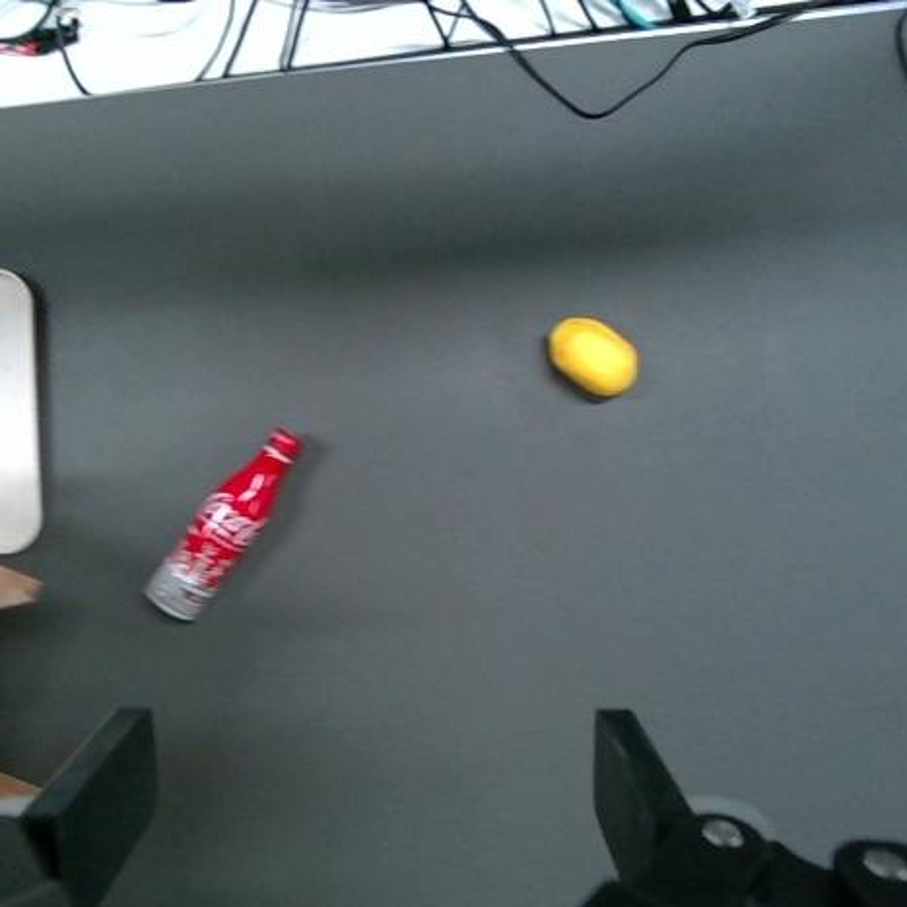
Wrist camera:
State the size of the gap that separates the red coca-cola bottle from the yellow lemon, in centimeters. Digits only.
23
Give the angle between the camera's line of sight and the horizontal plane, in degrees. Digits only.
89
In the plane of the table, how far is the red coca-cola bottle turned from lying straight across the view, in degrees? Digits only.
52
